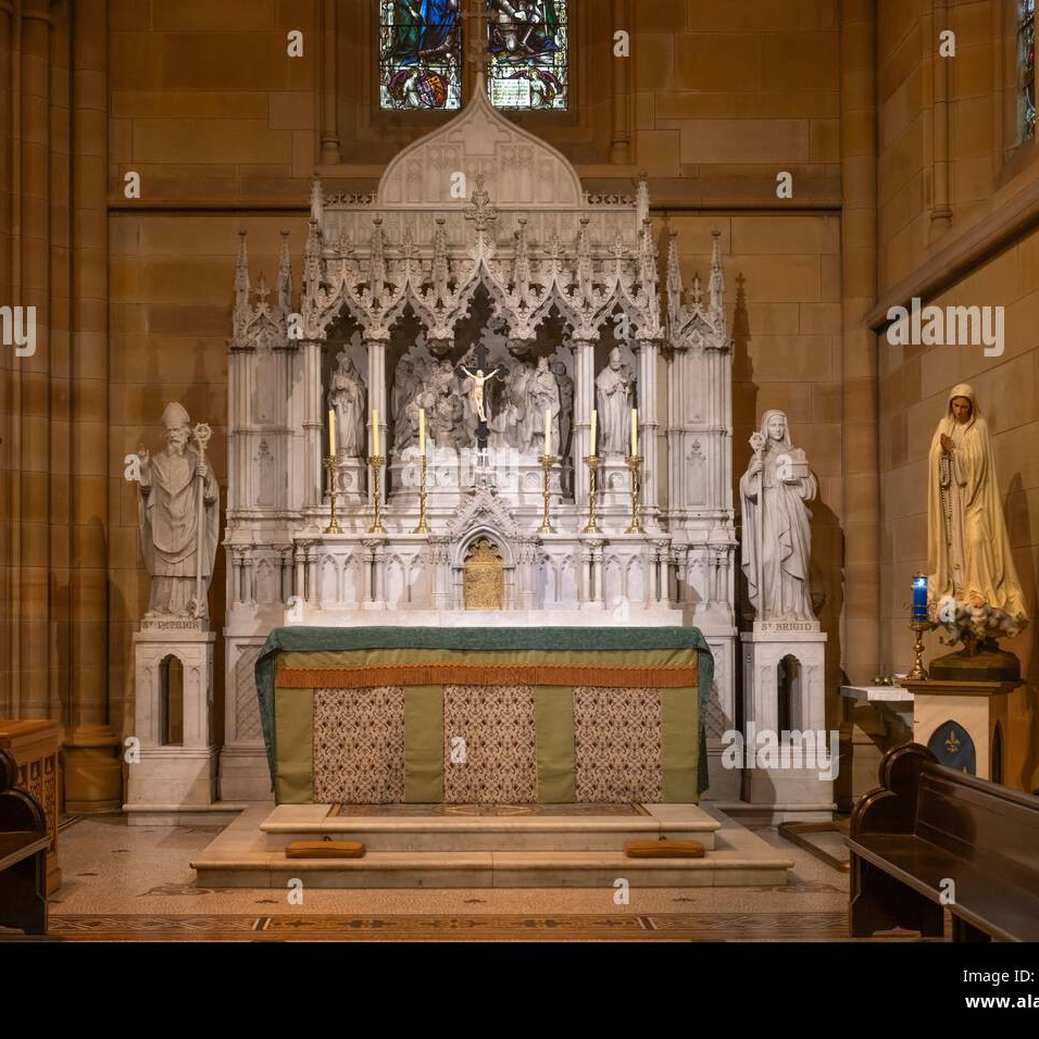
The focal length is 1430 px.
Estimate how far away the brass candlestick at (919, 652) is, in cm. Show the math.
Edge pixels: (924, 617), (913, 680)
True span ≈ 38.5 cm
Span in the image = sqrt((924 - 913)^2 + (680 - 617)^2) = 64 px
Depth = focal length * true span / span in the image = 1430 * 38.5 / 64 = 860.2 cm
